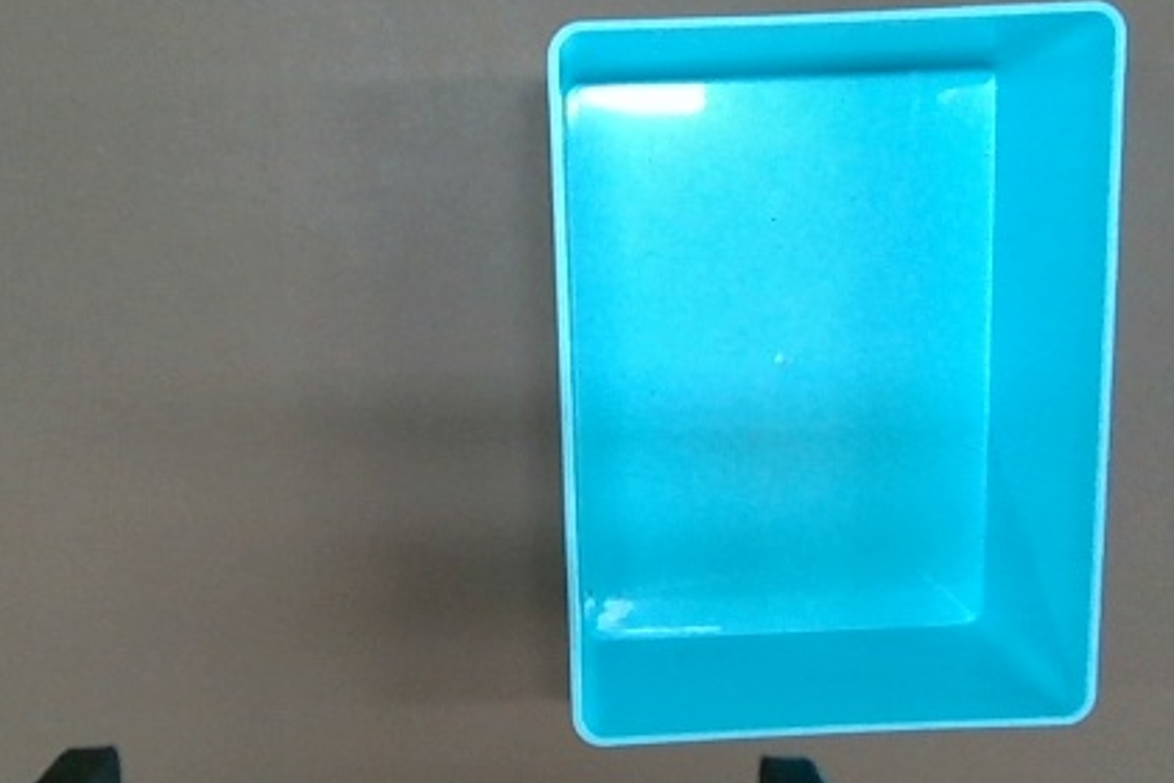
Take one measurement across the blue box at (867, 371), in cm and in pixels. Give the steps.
Physical size ≈ 25.4 cm
Edge pixels: (563, 384), (1111, 362)
Apparent size = √((1111 − 563)² + (384 − 362)²) = 548 px
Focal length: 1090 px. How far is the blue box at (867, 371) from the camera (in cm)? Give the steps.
Distance = focal length × physical size / apparent size = 1090 × 25.4 / 548 = 50.5 cm
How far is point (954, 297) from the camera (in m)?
0.558
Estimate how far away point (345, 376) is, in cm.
56.8
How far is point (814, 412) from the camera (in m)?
0.568
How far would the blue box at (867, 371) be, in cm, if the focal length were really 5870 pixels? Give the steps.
Distance = focal length × physical size / apparent size = 5870 × 25.4 / 548 = 272.1 cm
